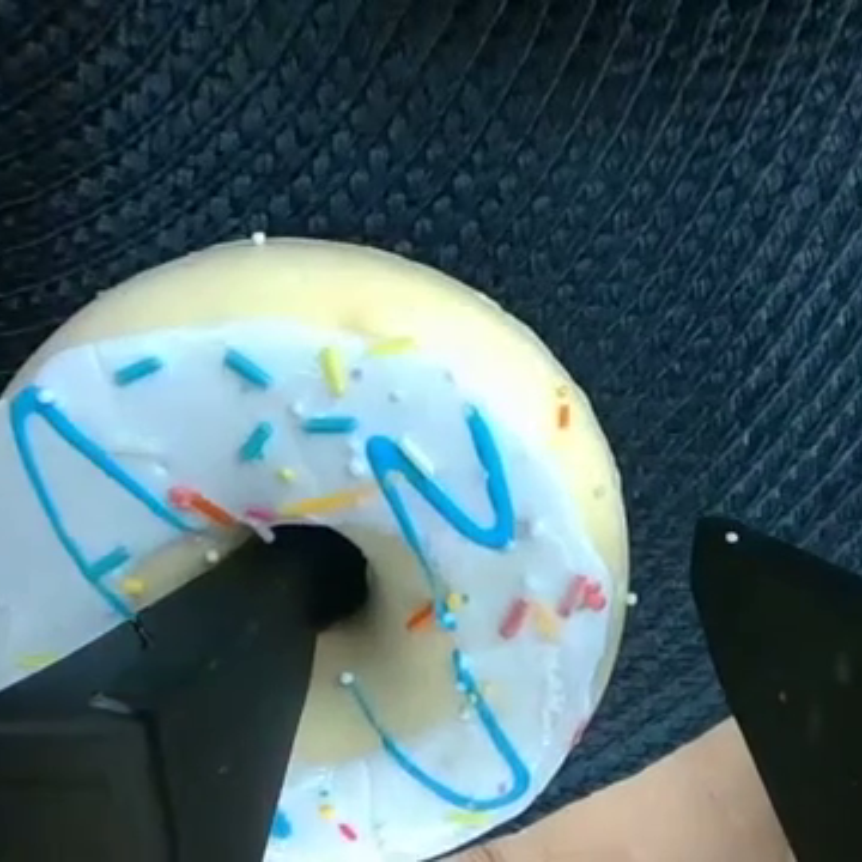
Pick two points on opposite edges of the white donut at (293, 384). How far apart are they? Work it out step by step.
Physical size ~ 7.4 cm
Opposite edges: (28, 365), (590, 708)
Size in pixels = sqrt((590 - 28)**2 + (708 - 365)**2) = 658 px
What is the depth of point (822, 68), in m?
0.097
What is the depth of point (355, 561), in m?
0.096
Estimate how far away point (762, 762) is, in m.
0.097
